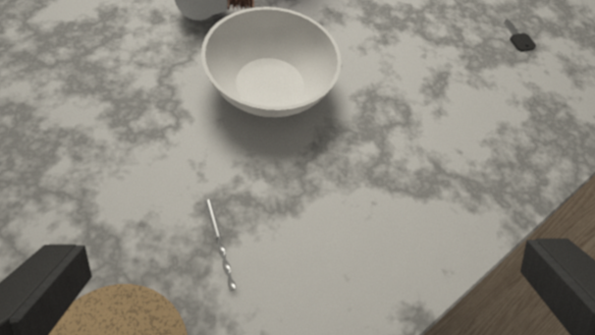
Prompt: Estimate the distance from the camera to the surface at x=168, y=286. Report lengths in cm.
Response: That's 29.5 cm.

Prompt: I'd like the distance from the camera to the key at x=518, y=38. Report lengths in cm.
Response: Somewhere near 45.9 cm.

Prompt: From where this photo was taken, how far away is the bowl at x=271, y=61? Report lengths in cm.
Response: About 40.3 cm.

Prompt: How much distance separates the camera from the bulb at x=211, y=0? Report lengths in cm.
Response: I'd estimate 40.0 cm.

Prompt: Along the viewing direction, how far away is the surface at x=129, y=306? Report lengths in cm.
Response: I'd say 28.2 cm.

